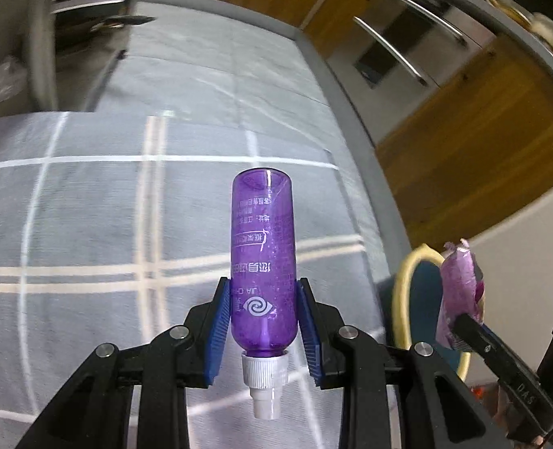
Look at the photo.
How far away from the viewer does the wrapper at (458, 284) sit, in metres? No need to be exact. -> around 0.15 m
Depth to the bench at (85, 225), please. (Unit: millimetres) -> around 174 mm
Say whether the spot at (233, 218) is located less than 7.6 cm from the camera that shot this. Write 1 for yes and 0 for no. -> 0
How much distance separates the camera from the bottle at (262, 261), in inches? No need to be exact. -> around 4 in
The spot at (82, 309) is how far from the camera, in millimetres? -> around 145 mm
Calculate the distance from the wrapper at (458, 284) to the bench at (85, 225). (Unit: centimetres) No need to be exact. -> around 31 cm
